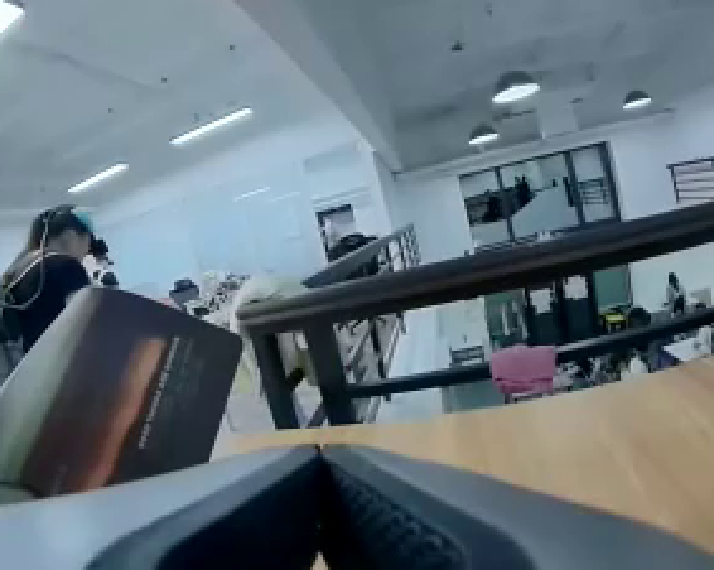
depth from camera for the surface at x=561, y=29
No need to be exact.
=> 4.1 m
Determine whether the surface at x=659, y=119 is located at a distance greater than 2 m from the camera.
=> Yes
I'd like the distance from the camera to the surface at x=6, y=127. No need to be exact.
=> 3.4 m
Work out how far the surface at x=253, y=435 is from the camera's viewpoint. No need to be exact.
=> 0.8 m
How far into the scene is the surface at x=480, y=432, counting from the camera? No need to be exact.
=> 0.6 m
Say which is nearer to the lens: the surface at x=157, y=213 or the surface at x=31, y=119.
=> The surface at x=31, y=119
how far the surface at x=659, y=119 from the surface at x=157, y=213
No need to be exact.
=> 8.9 m
